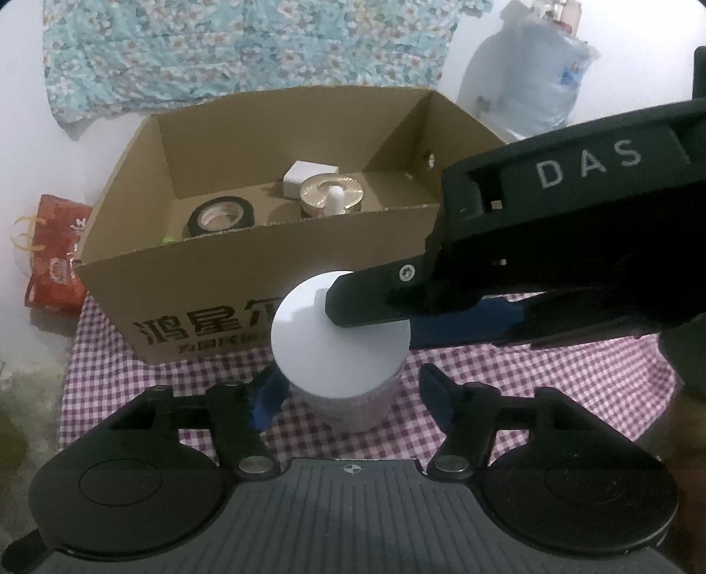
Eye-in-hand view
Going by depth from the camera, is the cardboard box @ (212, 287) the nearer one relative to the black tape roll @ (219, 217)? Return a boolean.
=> true
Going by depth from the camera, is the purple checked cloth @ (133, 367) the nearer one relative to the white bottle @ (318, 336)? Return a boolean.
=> false
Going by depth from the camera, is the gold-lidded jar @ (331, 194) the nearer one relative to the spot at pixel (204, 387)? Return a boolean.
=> false
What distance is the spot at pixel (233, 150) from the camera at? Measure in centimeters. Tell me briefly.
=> The spot at pixel (233, 150) sits 30.6 centimeters from the camera.
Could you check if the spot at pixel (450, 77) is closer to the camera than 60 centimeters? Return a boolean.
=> false
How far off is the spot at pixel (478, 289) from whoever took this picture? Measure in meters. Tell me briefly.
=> The distance from the camera to the spot at pixel (478, 289) is 0.073 meters.
